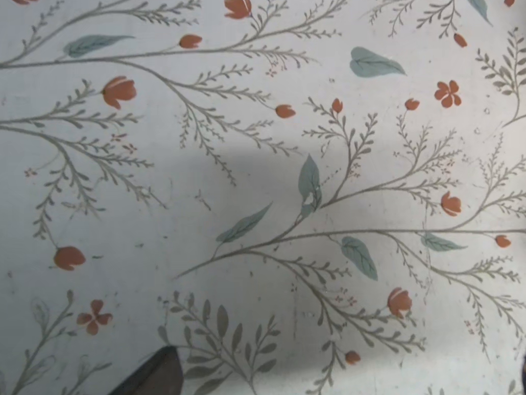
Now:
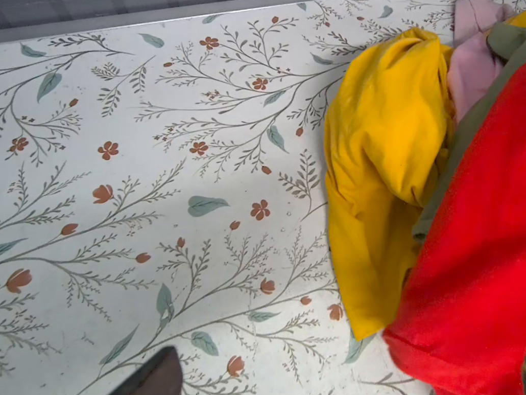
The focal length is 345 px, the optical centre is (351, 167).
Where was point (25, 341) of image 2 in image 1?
[121, 176]
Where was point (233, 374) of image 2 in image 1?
[396, 313]
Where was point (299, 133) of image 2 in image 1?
[509, 2]
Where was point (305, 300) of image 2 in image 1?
[502, 241]
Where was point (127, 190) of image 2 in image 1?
[270, 12]
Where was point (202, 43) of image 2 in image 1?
out of view
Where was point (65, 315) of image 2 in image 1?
[176, 157]
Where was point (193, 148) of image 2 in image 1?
out of view
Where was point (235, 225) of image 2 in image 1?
[412, 104]
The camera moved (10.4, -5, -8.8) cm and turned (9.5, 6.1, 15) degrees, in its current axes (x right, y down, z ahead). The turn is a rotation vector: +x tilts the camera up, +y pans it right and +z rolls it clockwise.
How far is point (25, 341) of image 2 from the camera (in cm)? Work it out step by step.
In image 1: (121, 176)
Lens distortion: small, but non-square pixels can throw off triangulation
Depth by eye ≈ 22.9 cm
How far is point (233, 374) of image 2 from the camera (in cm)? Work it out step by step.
In image 1: (396, 313)
Lens distortion: small, but non-square pixels can throw off triangulation
Depth by eye ≈ 23.7 cm
